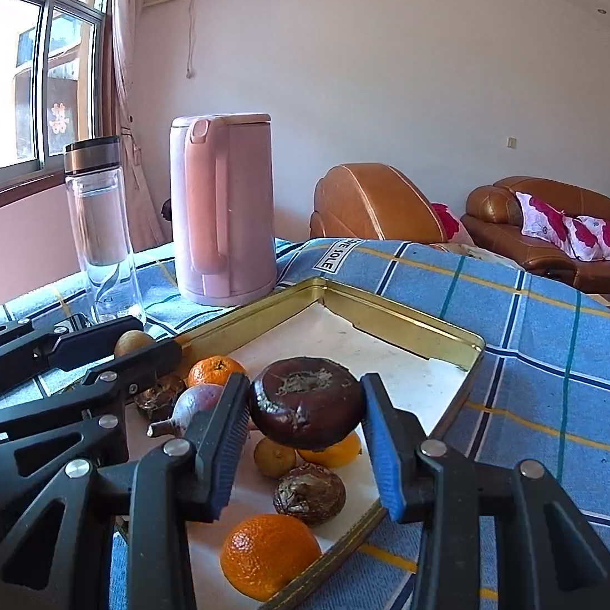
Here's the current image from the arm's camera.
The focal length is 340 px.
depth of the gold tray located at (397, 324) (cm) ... 31.6
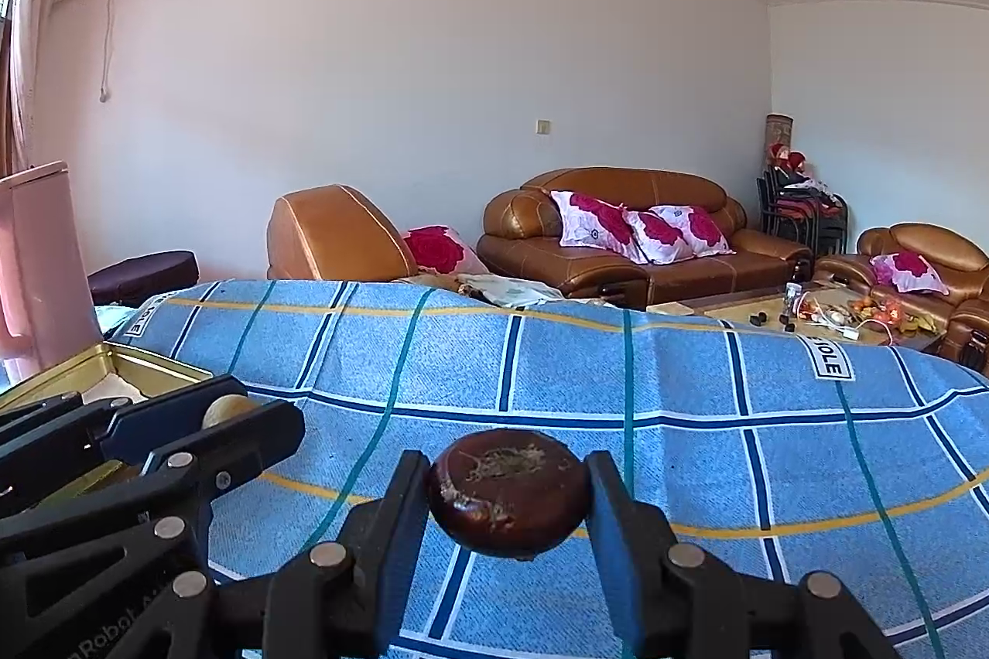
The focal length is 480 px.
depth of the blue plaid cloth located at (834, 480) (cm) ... 21.6
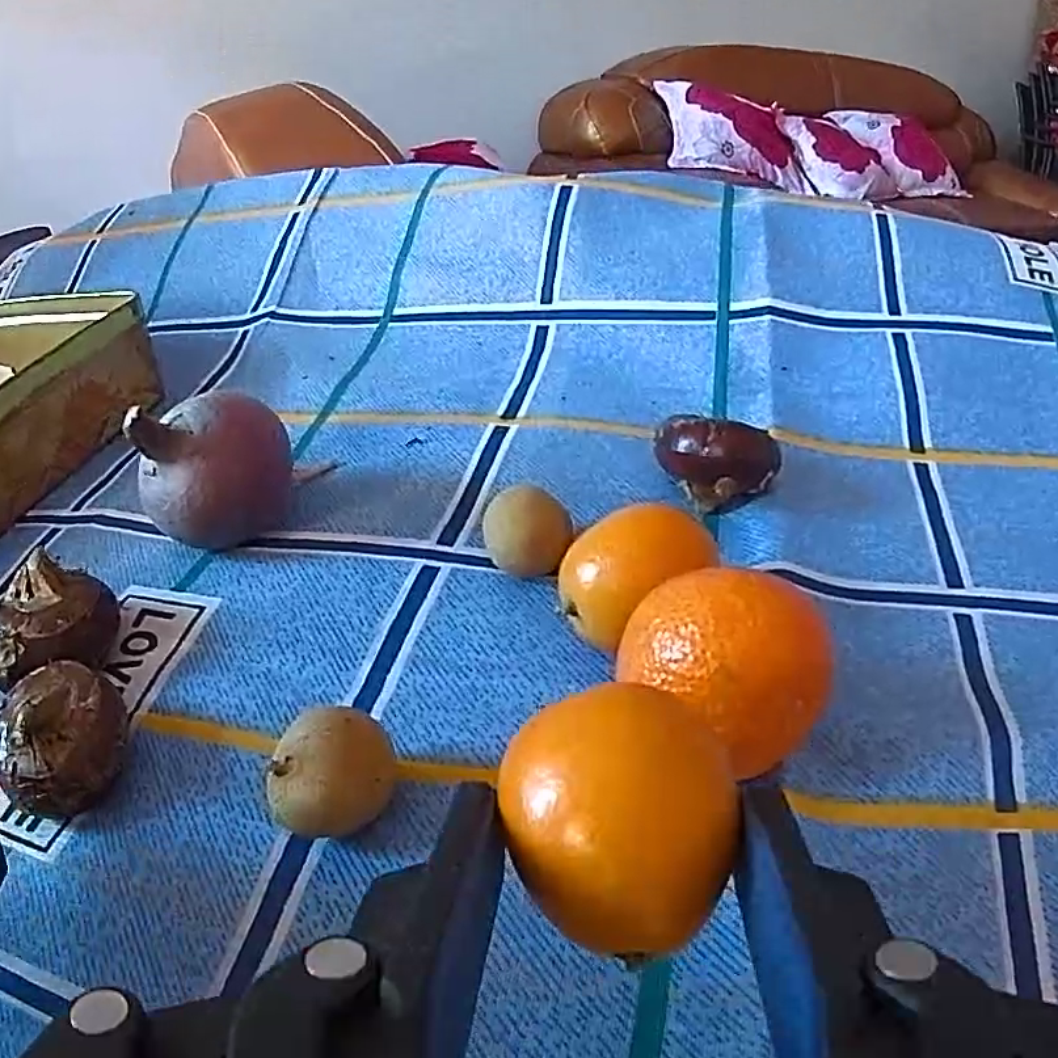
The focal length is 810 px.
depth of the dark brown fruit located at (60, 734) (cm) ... 15.0
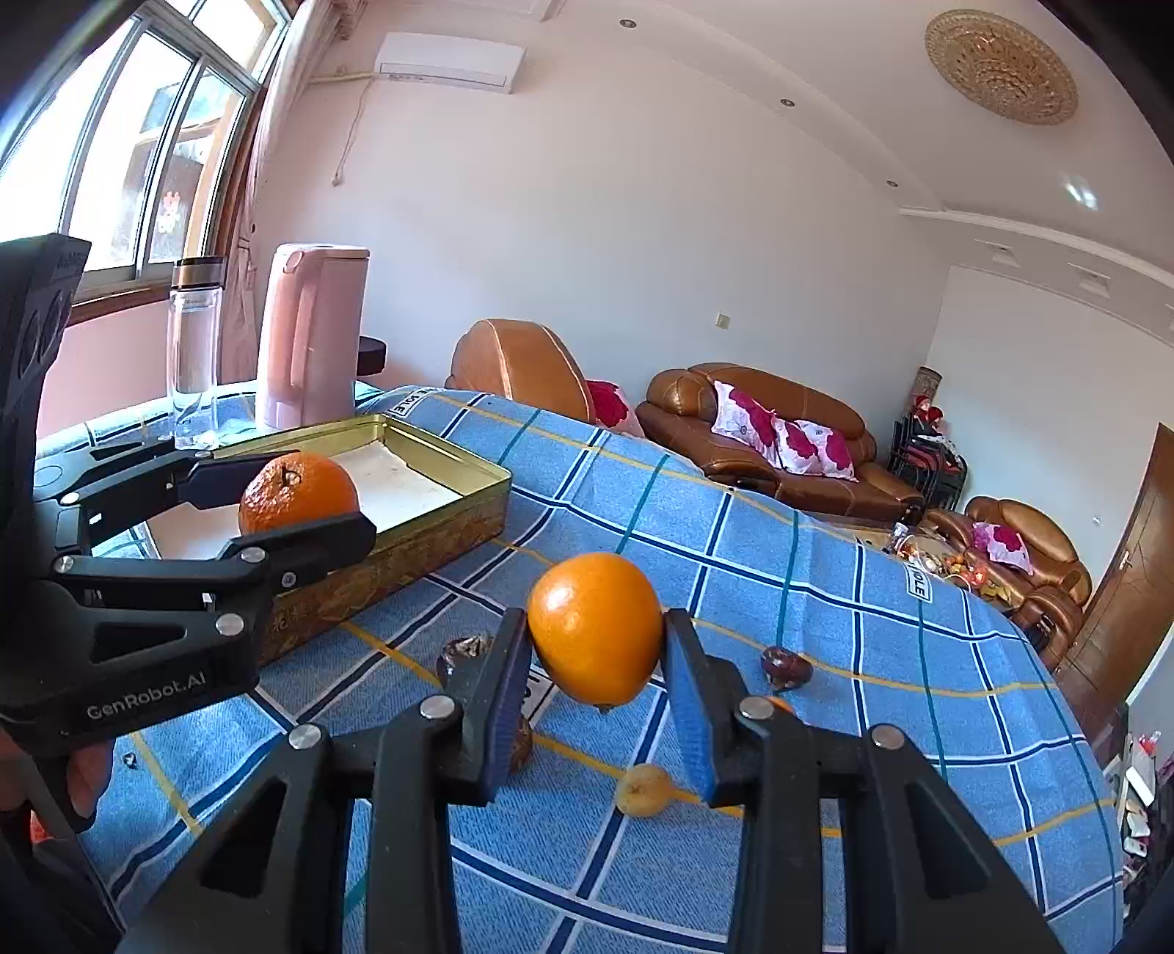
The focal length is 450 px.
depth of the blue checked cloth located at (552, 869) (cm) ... 14.4
